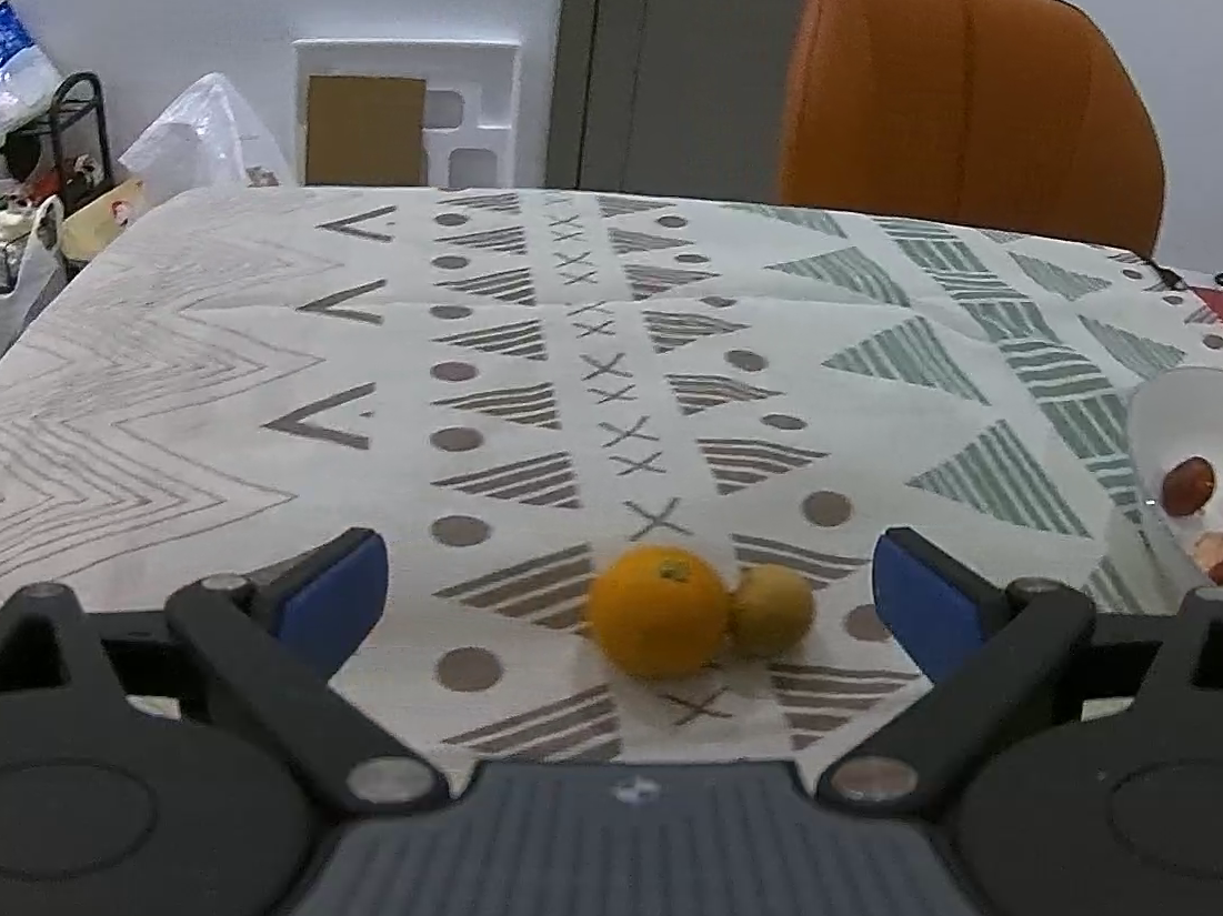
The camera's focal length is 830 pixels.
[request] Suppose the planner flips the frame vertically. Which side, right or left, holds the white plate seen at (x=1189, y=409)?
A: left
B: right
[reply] B: right
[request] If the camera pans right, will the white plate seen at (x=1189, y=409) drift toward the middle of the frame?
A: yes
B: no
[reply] A: yes
